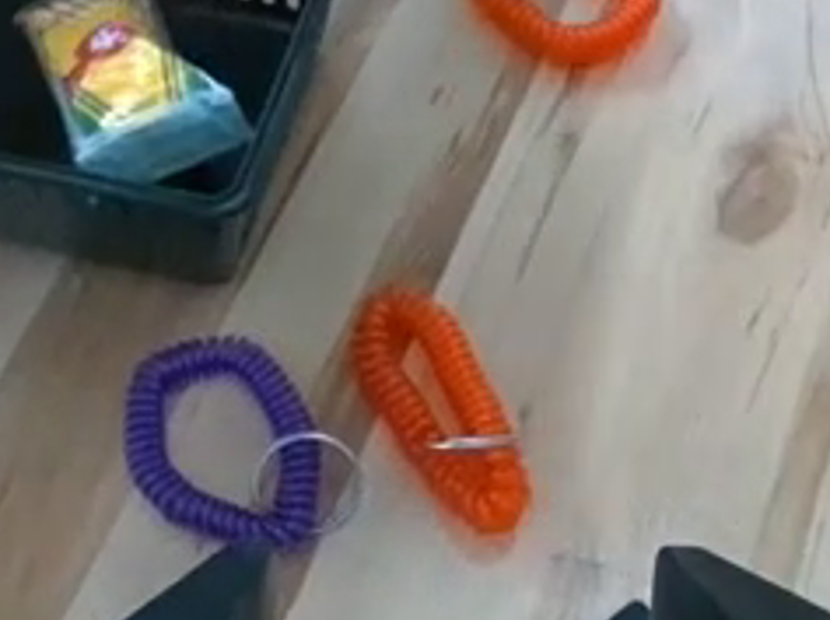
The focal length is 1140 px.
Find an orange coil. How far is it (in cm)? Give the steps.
Location: (432, 418)
Edges: (396, 442), (492, 384)
Apparent size = √((492 − 396)² + (442 − 384)²) = 112 px
Real size ≈ 2.5 cm
Distance = focal length × real size / apparent size = 1140 × 2.5 / 112 = 25.4 cm
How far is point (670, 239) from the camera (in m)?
0.281
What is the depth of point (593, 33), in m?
0.302
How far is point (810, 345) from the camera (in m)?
0.267
